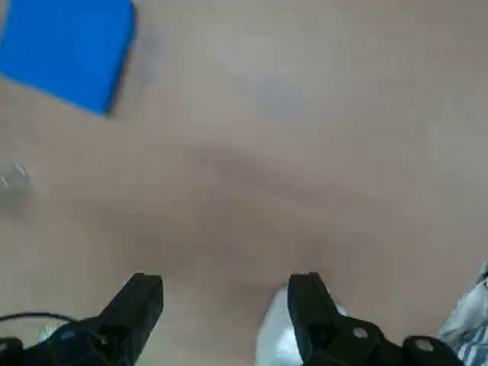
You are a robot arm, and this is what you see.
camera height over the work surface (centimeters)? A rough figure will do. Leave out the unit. 51
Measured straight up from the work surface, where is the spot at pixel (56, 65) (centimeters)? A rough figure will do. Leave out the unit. 2
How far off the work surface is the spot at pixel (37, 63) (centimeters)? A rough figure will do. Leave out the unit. 2
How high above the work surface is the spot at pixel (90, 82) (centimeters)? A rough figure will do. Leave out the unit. 2
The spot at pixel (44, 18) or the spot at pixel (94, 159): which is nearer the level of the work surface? spot at pixel (94, 159)
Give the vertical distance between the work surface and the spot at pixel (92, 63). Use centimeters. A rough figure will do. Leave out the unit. 2
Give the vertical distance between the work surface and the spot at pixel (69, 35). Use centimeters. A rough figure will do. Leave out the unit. 2
